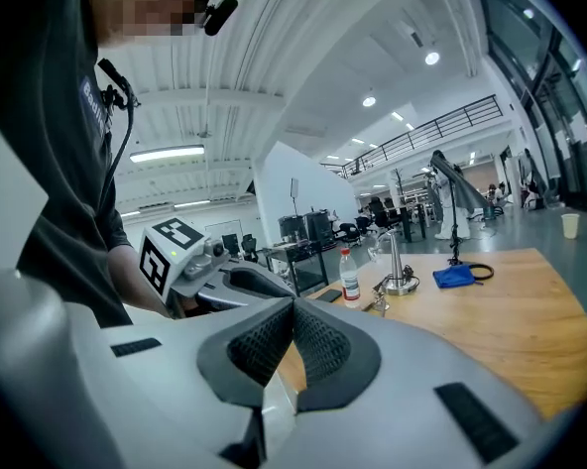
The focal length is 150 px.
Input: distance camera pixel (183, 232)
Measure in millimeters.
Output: 164
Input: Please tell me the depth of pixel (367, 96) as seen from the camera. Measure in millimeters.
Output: 2696
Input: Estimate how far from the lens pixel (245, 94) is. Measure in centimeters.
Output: 142.0
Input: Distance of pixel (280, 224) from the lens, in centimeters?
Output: 334.1
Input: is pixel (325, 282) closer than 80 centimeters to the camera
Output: no
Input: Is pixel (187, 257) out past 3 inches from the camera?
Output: yes
